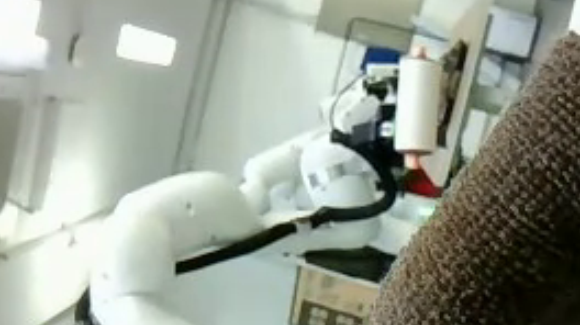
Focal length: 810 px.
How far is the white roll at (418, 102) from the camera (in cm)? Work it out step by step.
Real size ≈ 10.7 cm
Endpoints: (415, 153), (422, 57)
Apparent size = √((422 − 415)² + (153 − 57)²) = 96 px
Depth = focal length × real size ÷ apparent size = 810 × 10.7 ÷ 96 = 90.3 cm
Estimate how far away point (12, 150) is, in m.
3.292
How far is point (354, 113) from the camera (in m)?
1.125
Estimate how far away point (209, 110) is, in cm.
610.3
